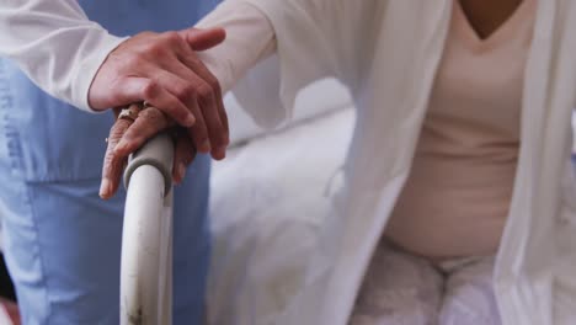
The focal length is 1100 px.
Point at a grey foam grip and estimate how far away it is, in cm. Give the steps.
Position in the image: (154, 158)
Edges: (124, 182), (172, 143)
Size in the image = sqrt((172 - 124)**2 + (182 - 143)**2) = 62 px
Physical size ~ 4.5 cm
Distance = focal length * physical size / size in the image = 1100 * 4.5 / 62 = 79.8 cm
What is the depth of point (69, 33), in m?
0.918
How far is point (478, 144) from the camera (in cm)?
115.0
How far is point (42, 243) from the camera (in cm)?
114.5
